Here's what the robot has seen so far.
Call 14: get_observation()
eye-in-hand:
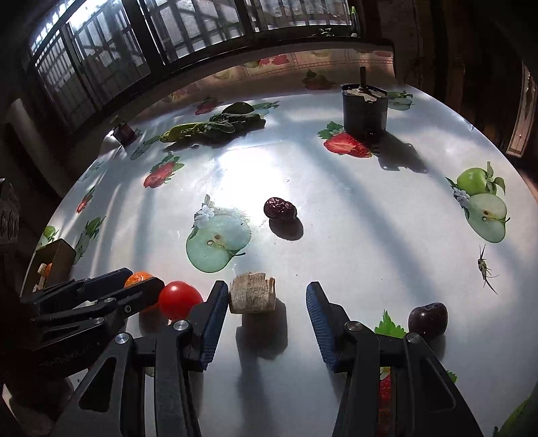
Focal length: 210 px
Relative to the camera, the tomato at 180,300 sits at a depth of 12 cm.
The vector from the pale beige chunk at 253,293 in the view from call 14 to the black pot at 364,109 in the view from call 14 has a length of 22 cm.
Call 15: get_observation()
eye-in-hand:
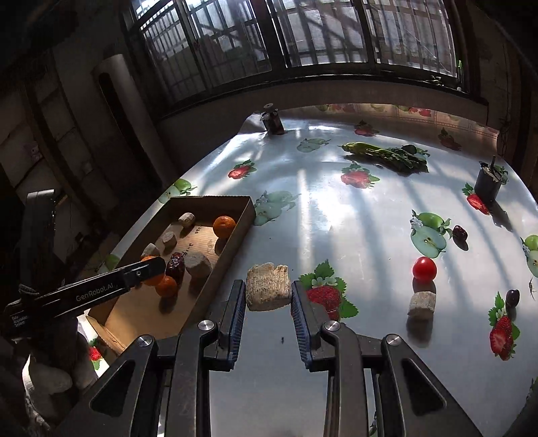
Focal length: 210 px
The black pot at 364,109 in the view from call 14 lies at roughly 18 cm from the camera.
